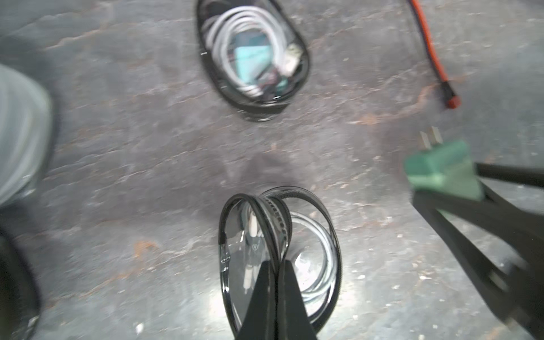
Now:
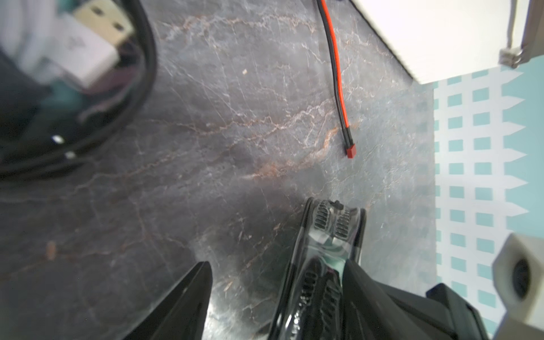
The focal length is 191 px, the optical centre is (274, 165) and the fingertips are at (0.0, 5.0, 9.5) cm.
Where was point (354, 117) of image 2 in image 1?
[457, 72]
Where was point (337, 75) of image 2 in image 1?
[427, 40]
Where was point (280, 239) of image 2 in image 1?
[380, 167]
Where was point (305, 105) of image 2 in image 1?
[396, 71]
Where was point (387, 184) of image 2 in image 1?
[528, 139]
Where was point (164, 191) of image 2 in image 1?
[308, 127]
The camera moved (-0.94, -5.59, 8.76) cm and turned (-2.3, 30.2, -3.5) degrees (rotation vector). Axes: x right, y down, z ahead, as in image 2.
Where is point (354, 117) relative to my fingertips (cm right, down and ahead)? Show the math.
In image 1: (457, 72)
Lens distortion: small
With the camera's turn undone = (457, 72) rotated by (2.3, -30.2, 3.5) degrees = (325, 94)
Disparity in x = 325 - 354 = -29 px
Pixels from centre = 325 - 274 = 51 px
Depth = (focal length * move right - pixels from centre * move ahead) / disparity = (191 * (-0.94) - 51 * 8.76) / (-29) = (-179.54 - 446.76) / (-29) = -626.3 / (-29) = 21.6 cm
Right of the camera: about 9.1 cm
Down from the camera: about -5.0 cm
Offset = (right, down, depth) - fingertips = (9.1, -5.0, 21.6) - (0.0, 5.0, 9.5) = (9.1, -10.0, 12.1) cm
Between the fingers? no
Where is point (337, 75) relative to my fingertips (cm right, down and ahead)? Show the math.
In image 1: (427, 40)
Lens distortion: small
With the camera's turn undone = (427, 40) rotated by (2.3, -30.2, 3.5) degrees = (310, 63)
Disparity in x = 310 - 337 = -27 px
Pixels from centre = 310 - 274 = 36 px
Depth = (focal length * move right - pixels from centre * move ahead) / disparity = (191 * (-0.94) - 36 * 8.76) / (-27) = (-179.54 - 315.36) / (-27) = -494.9 / (-27) = 18.3 cm
Right of the camera: about 6.0 cm
Down from the camera: about -8.0 cm
Offset = (right, down, depth) - fingertips = (6.0, -8.0, 18.3) - (0.0, 5.0, 9.5) = (6.0, -13.0, 8.8) cm
Between the fingers? no
